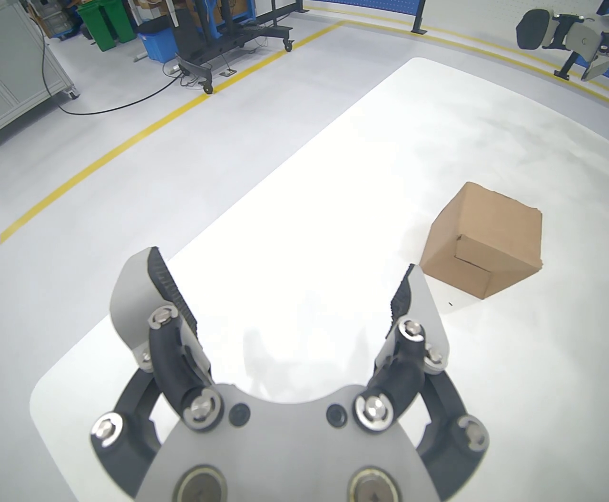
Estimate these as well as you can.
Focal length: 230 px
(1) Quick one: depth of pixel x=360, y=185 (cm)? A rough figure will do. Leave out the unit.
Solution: 35
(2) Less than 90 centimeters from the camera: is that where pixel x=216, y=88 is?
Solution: Nope.
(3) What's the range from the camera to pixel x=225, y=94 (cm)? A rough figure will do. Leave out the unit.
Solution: 174
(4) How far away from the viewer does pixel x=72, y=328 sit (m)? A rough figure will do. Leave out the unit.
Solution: 0.89
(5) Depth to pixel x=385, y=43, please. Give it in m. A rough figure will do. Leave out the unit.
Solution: 2.10
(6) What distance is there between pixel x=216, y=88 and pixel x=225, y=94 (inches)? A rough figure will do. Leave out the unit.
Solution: 6
